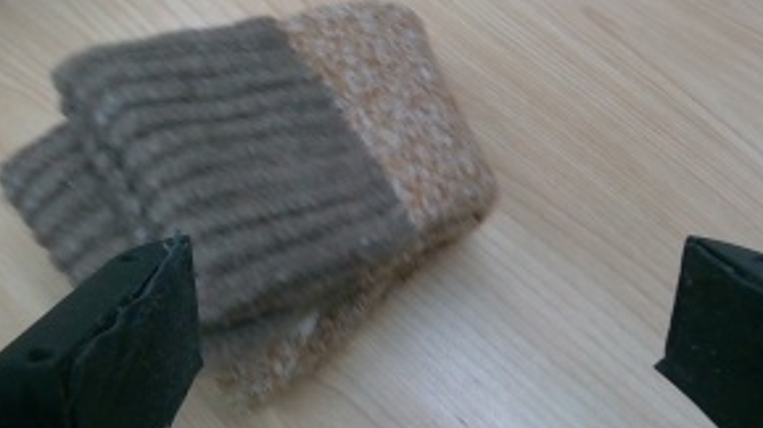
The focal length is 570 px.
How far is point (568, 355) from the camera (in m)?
0.209
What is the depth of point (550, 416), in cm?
20.0
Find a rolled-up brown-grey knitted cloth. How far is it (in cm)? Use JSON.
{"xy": [262, 136], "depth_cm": 15.5}
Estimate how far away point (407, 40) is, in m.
0.191
